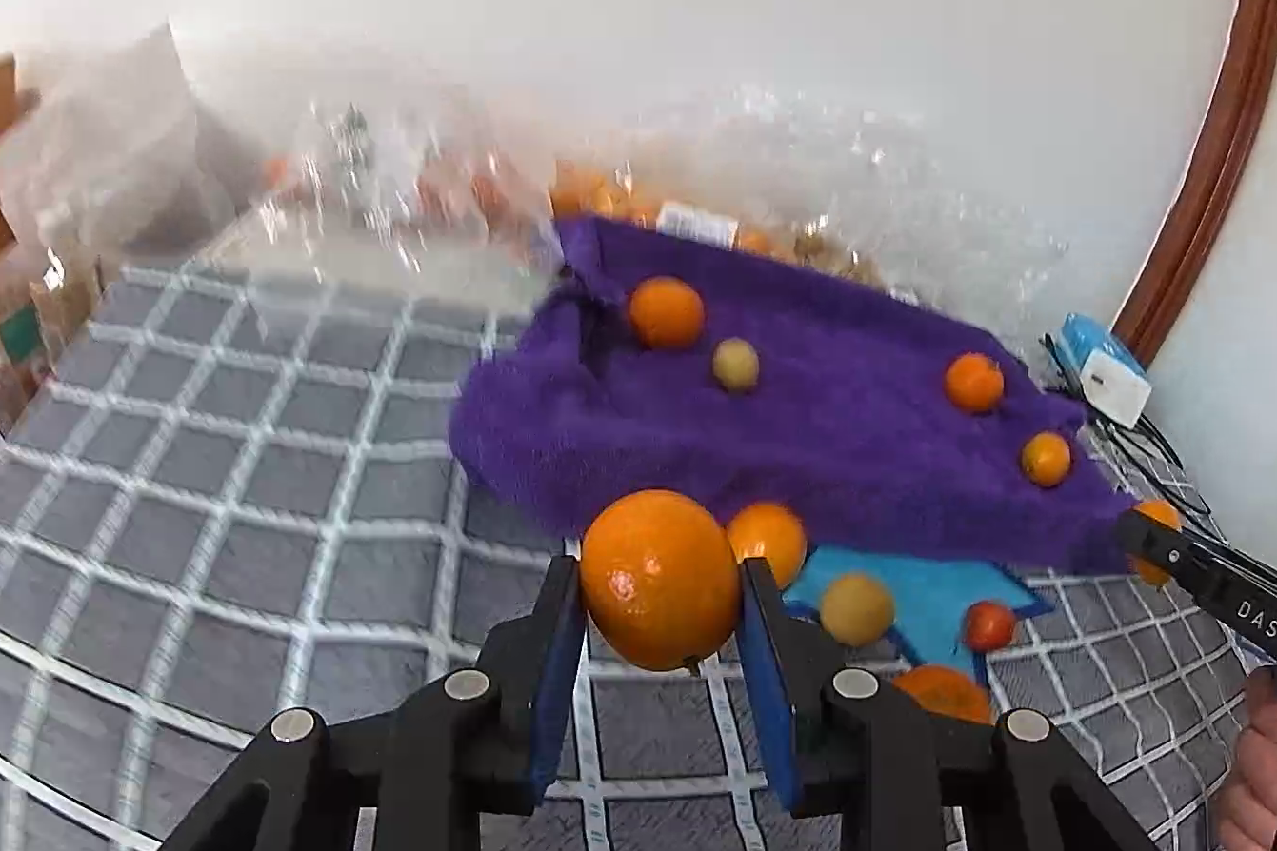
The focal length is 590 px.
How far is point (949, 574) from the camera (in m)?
0.240
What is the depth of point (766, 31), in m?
0.412
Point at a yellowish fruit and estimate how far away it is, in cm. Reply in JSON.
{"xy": [855, 603], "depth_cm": 18.9}
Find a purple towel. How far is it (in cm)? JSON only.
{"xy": [849, 431], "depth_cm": 29.7}
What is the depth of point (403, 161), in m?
0.297
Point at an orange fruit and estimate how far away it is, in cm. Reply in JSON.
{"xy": [659, 582], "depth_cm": 10.0}
